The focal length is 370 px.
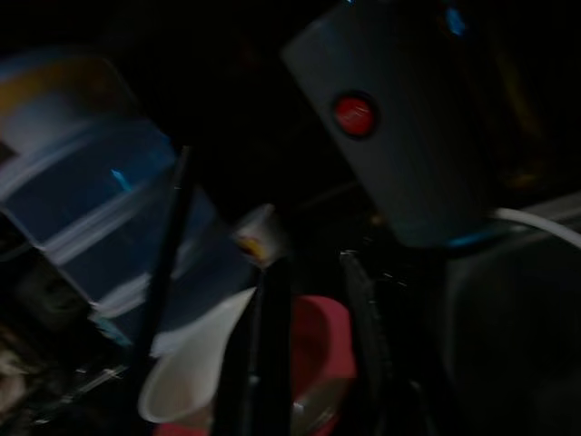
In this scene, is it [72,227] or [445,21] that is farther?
[72,227]

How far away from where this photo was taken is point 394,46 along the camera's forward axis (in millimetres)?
296

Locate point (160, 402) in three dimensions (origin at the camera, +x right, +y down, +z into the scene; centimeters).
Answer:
(-11.1, 16.4, 30.6)

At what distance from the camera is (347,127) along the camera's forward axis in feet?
1.097

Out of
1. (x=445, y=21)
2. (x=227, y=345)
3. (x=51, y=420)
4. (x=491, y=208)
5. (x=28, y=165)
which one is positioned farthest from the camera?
(x=51, y=420)

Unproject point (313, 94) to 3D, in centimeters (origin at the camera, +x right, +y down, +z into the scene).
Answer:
(2.2, -11.1, 34.7)

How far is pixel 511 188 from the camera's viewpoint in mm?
375

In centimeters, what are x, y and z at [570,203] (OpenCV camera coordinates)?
(26.1, -0.6, 33.6)

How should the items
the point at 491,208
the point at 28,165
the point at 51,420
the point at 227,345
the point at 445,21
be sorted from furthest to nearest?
1. the point at 51,420
2. the point at 28,165
3. the point at 491,208
4. the point at 445,21
5. the point at 227,345

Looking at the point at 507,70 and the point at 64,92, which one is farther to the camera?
the point at 64,92

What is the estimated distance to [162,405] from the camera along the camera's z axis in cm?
30.5

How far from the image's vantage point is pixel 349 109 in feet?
1.059

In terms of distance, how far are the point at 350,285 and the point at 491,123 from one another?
0.326 metres

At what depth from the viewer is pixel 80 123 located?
472 mm

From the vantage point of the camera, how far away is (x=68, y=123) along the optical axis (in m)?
0.467

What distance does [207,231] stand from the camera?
526 millimetres

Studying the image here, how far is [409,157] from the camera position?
1.075ft

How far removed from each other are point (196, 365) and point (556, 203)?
0.381m

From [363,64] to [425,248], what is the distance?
19.7 cm

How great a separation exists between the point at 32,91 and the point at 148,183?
0.568 ft

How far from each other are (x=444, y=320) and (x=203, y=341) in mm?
237

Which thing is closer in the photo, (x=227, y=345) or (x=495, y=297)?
(x=227, y=345)

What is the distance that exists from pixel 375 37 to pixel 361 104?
53 mm
